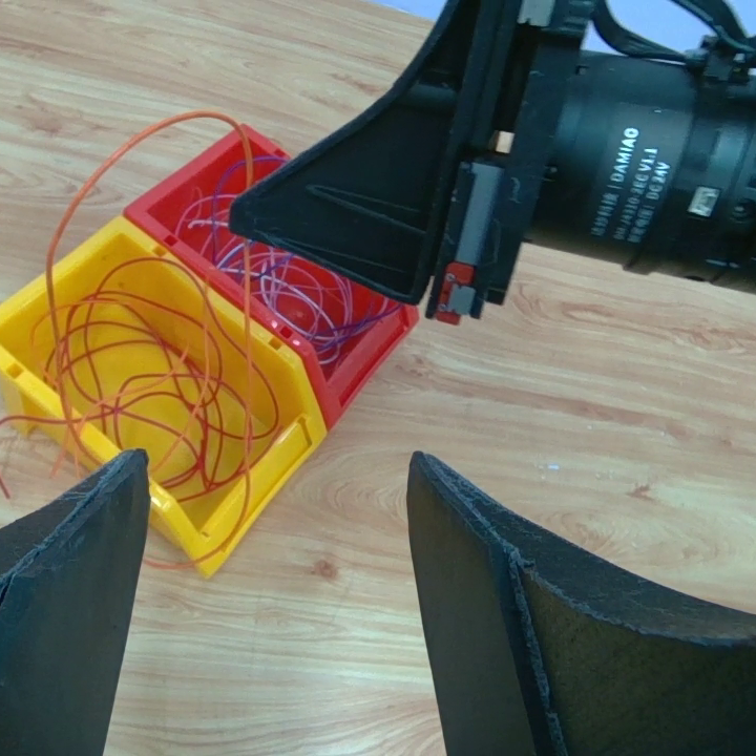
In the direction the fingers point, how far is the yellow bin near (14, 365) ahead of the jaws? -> about 14.9 cm
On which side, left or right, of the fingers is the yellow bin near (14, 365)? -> left
